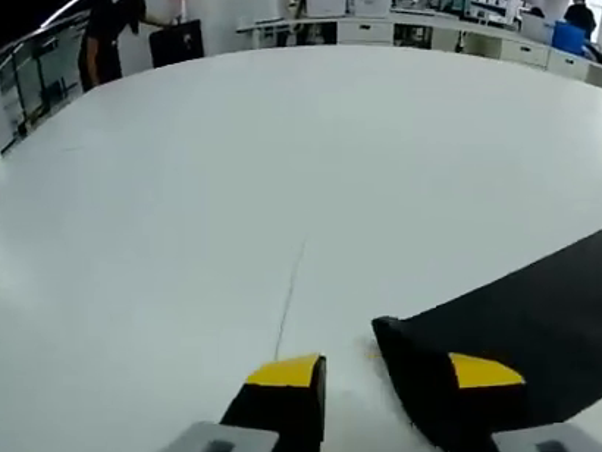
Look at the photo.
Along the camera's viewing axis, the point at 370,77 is 50.0cm out.
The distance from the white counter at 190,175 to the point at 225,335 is 18.7cm.
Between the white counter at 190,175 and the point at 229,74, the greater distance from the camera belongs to the point at 229,74.
